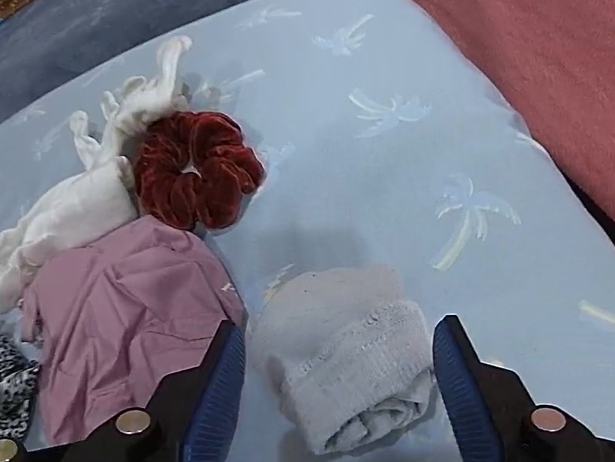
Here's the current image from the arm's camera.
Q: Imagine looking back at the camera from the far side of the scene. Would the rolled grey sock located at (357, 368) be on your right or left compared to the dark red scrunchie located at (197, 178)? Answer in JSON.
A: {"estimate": "left"}
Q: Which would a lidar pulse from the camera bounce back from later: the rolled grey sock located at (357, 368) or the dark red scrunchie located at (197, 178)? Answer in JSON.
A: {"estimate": "the dark red scrunchie"}
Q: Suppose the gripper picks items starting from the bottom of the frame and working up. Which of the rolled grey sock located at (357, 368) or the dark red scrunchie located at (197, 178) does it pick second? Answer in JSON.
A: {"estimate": "the dark red scrunchie"}
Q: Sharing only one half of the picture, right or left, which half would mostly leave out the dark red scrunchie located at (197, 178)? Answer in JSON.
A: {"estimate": "right"}
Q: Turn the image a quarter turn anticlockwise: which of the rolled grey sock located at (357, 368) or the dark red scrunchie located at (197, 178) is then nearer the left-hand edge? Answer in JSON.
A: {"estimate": "the dark red scrunchie"}
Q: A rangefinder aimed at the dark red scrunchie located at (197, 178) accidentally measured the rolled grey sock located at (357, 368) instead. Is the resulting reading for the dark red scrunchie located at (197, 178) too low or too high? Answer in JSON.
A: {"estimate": "too low"}
